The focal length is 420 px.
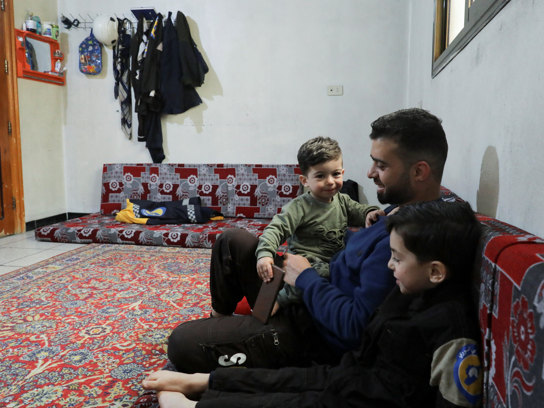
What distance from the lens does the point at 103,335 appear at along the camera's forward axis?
186 cm

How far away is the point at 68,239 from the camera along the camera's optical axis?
3.64 metres

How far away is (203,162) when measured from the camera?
4.27m

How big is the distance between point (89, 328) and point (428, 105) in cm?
226

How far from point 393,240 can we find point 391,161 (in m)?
0.34

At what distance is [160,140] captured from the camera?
165 inches

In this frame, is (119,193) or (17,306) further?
(119,193)

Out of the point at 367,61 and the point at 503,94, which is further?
the point at 367,61

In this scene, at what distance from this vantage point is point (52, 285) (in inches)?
99.3

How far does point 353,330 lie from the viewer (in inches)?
39.5

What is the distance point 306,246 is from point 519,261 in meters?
1.02

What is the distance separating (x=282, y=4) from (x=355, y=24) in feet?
2.32

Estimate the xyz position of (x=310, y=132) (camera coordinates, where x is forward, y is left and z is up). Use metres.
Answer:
(4.03, -0.37, 0.69)

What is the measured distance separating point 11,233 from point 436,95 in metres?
3.88

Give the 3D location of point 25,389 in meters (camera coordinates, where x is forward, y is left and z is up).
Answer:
(1.44, 0.84, -0.63)

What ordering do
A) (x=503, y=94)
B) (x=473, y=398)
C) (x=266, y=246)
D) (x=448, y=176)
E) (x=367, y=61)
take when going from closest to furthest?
(x=473, y=398) < (x=503, y=94) < (x=266, y=246) < (x=448, y=176) < (x=367, y=61)

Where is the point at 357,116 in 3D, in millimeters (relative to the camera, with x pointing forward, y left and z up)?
(3936, -801, 815)

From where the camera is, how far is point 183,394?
3.65ft

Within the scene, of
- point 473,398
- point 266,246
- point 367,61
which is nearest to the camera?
point 473,398

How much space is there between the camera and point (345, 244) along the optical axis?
5.13 feet

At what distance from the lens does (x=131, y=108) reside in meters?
4.26

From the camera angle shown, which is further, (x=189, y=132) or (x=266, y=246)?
(x=189, y=132)

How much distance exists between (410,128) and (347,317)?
529 millimetres
